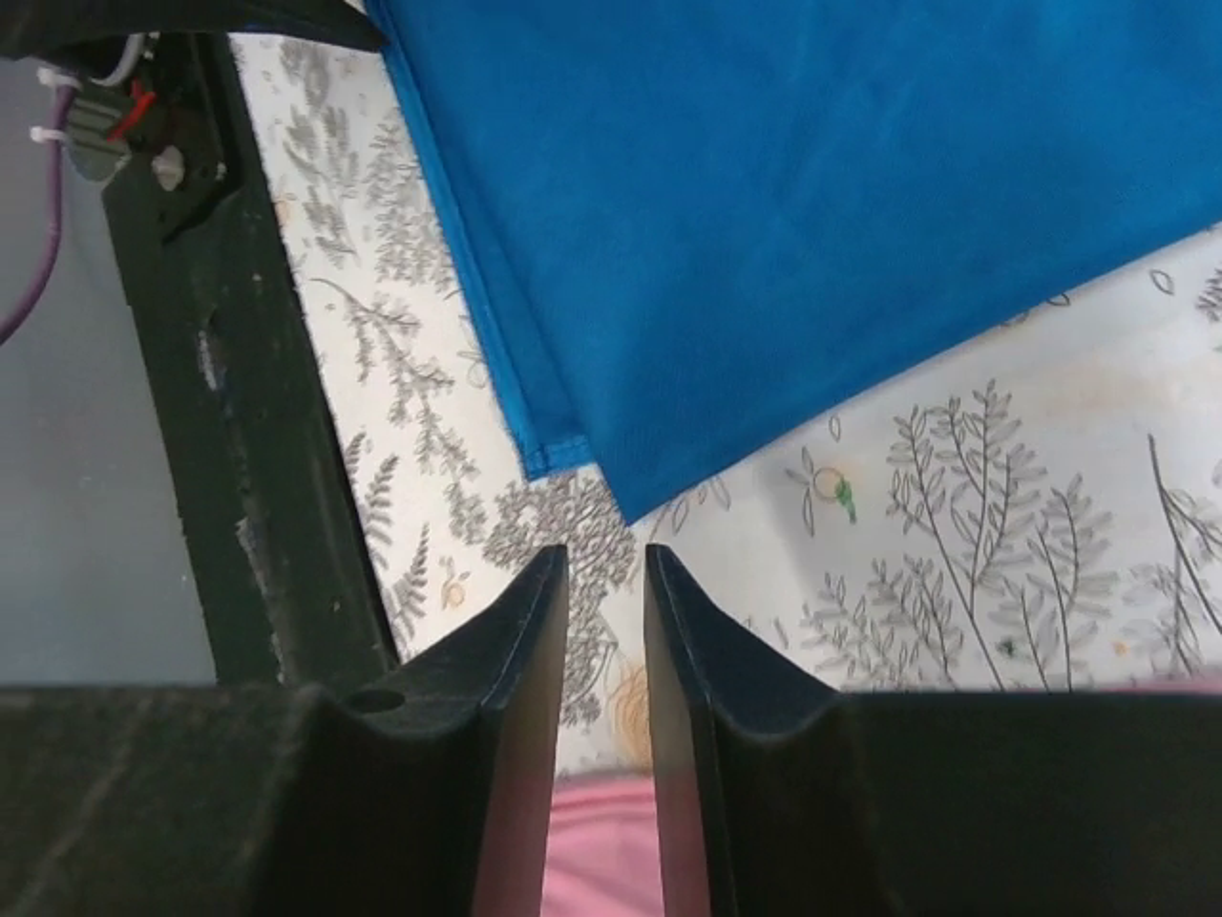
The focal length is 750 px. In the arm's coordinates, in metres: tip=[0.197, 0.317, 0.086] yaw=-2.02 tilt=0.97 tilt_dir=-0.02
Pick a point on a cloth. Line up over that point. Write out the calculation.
Cloth: at (701, 199)
Going straight down, the gripper lands at: (738, 531)
Error right in the picture ~ -0.008 m
Error up in the picture ~ 0.090 m
Picture right, in the arm's axes = (cos(yaw), sin(yaw)) = (cos(-2.02), sin(-2.02)) = (-0.434, -0.901)
Picture up, in the arm's axes = (-sin(yaw), cos(yaw)) = (0.901, -0.434)
Move = error right * picture right + error up * picture up = -0.008 * (-0.434, -0.901) + 0.090 * (0.901, -0.434) = (0.085, -0.032) m
Goal = tip + move = (0.197, 0.317) + (0.085, -0.032) = (0.282, 0.285) m
Length of the move = sqrt(0.085**2 + (-0.032)**2) = 0.091 m
Already lined up (within 0.02 m)? 0.091 >= 0.02, so no
